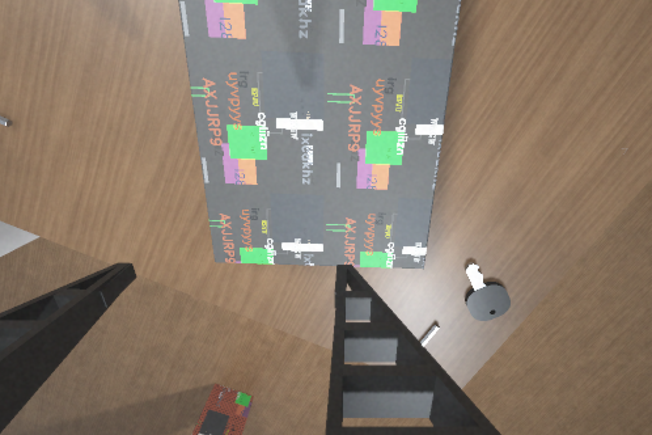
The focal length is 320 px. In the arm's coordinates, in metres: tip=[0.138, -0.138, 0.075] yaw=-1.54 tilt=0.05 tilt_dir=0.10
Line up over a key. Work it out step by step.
Key: pixel (485, 296)
Going straight down, the gripper lands at: (278, 202)
Error right in the picture ~ 0.126 m
Error up in the picture ~ -0.072 m
Picture right, in the arm's axes = (cos(yaw), sin(yaw)) = (cos(-1.54), sin(-1.54)) = (0.031, -1.000)
Picture up, in the arm's axes = (-sin(yaw), cos(yaw)) = (1.000, 0.031)
Move = error right * picture right + error up * picture up = 0.126 * (0.031, -1.000) + (-0.072) * (1.000, 0.031) = (-0.068, -0.128) m
New position = tip + move = (0.138, -0.138) + (-0.068, -0.128) = (0.070, -0.266) m
Length of the move = sqrt((-0.068)**2 + (-0.128)**2) = 0.145 m
Lined up before the move (within 0.02 m)? 0.145 >= 0.02, so no
